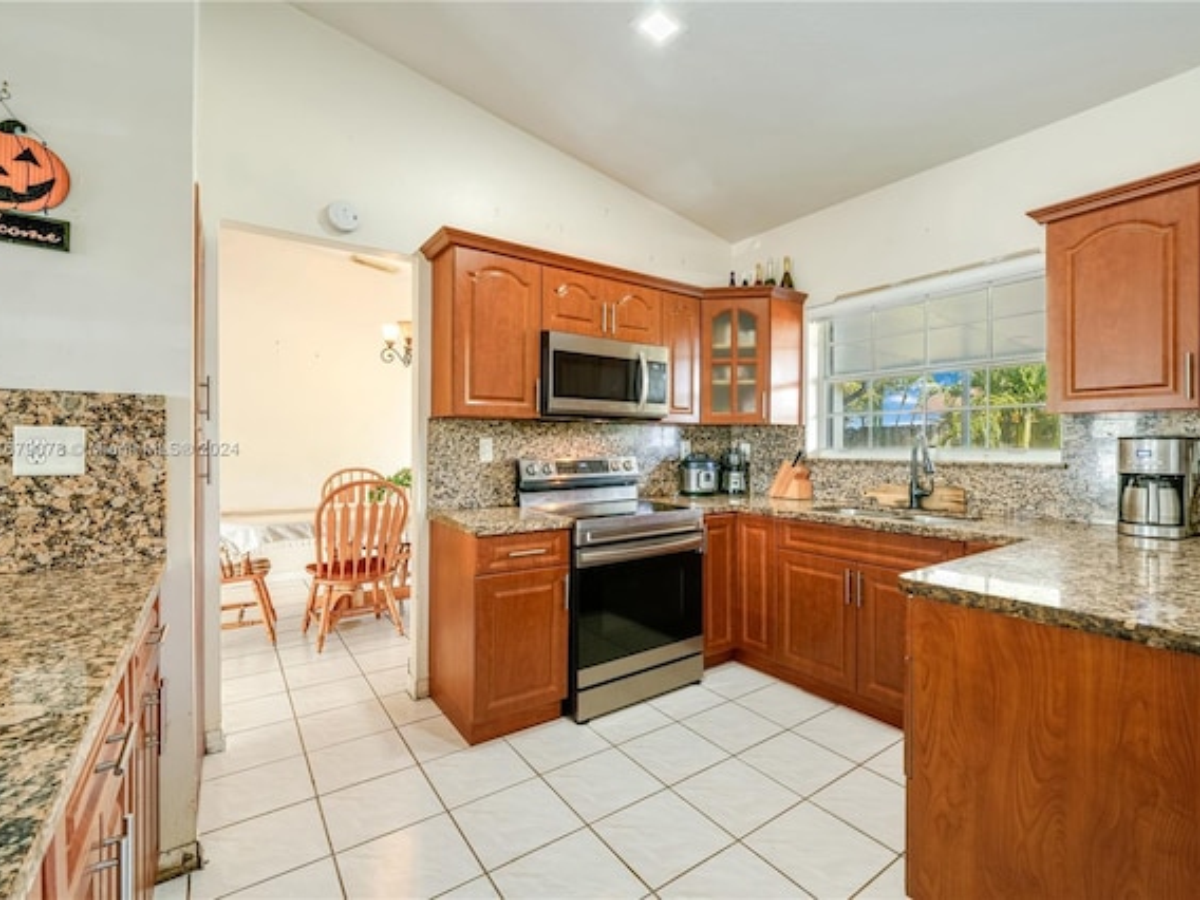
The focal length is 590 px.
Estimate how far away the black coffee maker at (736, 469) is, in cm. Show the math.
Edges: (735, 444), (734, 496)
Physical size ≈ 32.6 cm
Apparent size = √((735 − 734)² + (496 − 444)²) = 52 px
Depth = focal length × physical size / apparent size = 590 × 32.6 / 52 = 369.9 cm
